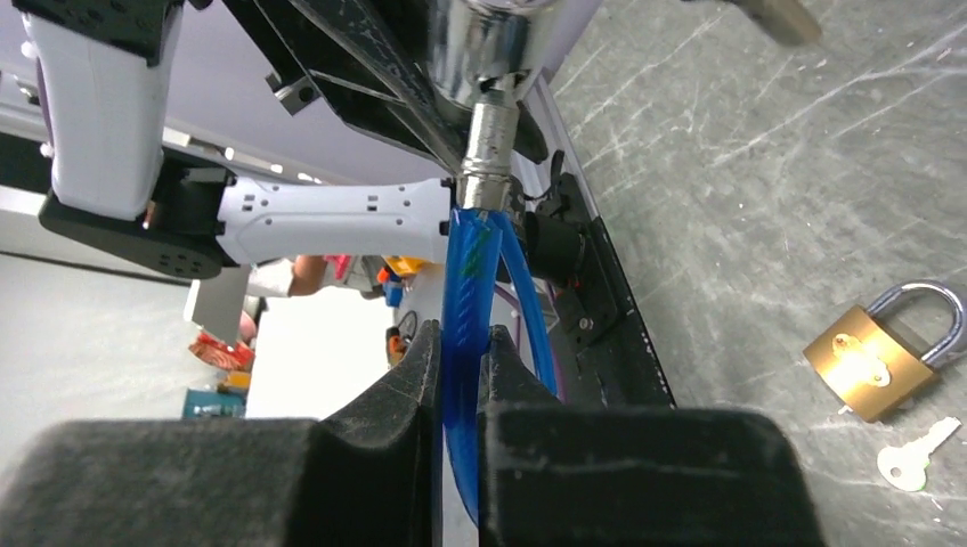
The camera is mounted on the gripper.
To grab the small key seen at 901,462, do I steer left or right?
Right

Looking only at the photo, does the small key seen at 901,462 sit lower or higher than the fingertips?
Lower

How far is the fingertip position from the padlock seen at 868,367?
Approximately 22.4 centimeters

